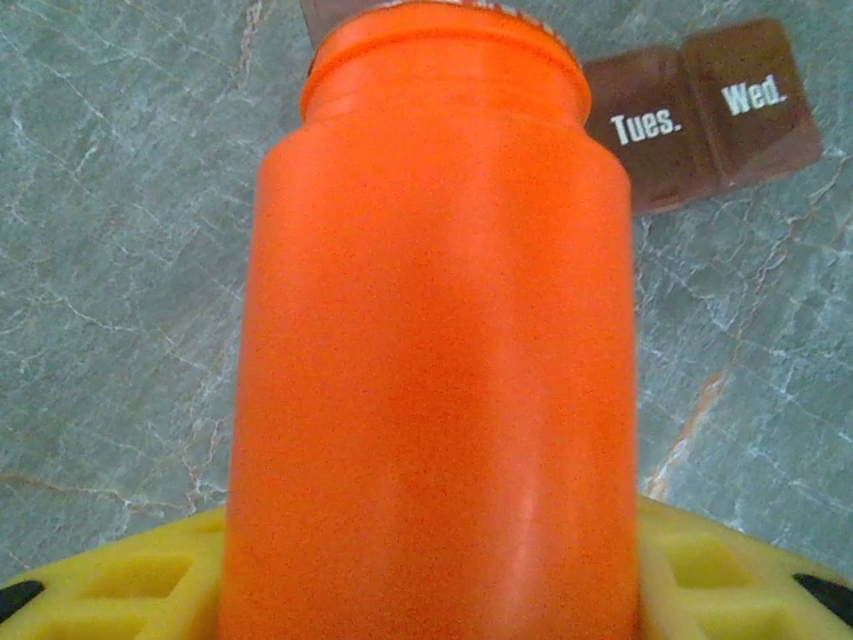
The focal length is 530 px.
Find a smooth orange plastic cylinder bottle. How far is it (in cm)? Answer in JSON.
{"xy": [433, 456], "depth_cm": 5.4}
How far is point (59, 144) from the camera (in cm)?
13.6
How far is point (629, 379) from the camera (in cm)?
6.6
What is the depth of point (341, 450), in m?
0.055
